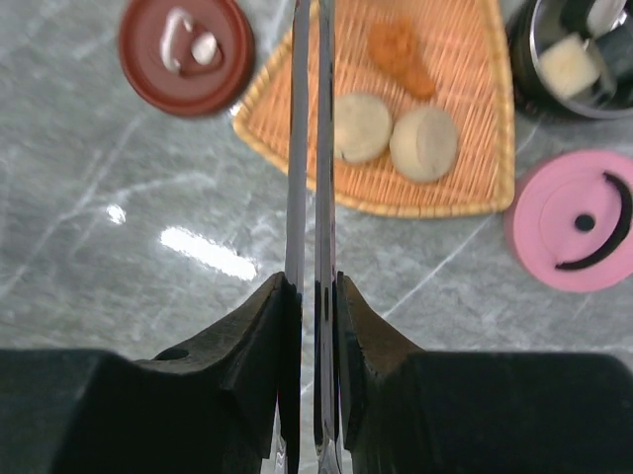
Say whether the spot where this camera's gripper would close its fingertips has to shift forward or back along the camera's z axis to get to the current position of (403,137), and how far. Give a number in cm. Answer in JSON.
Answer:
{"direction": "forward", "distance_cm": 14.0}

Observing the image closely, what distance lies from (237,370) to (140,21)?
35.8cm

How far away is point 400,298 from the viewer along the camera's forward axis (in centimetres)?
36.5

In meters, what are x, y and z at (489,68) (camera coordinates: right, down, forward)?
(0.131, -0.132, 0.305)

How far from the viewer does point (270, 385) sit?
0.102 meters

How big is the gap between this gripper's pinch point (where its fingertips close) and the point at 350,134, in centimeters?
18.2

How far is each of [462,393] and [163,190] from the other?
1.219ft

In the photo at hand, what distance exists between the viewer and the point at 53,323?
387 millimetres

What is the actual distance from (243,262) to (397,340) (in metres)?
0.298

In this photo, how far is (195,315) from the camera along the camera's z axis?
1.241ft

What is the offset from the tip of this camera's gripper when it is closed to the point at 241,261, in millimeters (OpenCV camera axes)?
(-72, 6, 219)

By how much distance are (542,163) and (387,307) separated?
0.186m

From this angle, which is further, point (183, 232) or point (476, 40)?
point (183, 232)

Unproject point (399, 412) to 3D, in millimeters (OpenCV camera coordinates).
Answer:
(7, 17, 36)

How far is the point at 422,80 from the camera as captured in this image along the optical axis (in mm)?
309

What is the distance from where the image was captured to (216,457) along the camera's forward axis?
0.063 m

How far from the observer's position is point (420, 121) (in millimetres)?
283

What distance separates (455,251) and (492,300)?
2.32 inches

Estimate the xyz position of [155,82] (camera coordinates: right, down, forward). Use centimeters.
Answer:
(-14.5, -13.2, 33.4)

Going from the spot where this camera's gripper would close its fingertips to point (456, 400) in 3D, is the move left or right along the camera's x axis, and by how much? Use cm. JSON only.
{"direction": "right", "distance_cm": 1.6}

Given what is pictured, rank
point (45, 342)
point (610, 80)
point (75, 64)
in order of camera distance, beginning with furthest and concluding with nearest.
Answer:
1. point (45, 342)
2. point (75, 64)
3. point (610, 80)

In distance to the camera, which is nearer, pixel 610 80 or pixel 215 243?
pixel 610 80

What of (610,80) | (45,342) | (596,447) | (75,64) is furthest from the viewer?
(45,342)

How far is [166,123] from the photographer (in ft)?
1.158

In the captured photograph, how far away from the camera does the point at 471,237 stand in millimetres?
354

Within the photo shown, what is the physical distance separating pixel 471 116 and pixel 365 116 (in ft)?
0.303

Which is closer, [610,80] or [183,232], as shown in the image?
[610,80]
